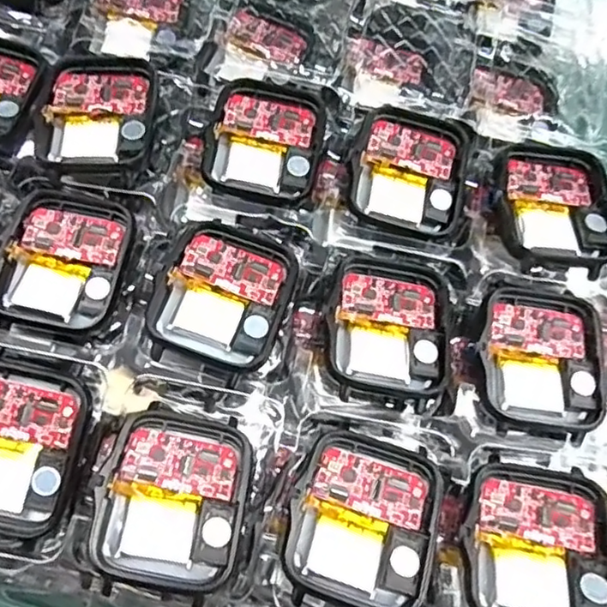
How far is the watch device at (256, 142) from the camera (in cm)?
20.5
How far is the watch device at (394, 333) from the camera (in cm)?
18.5
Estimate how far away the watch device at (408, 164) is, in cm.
20.5
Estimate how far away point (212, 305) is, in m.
0.176
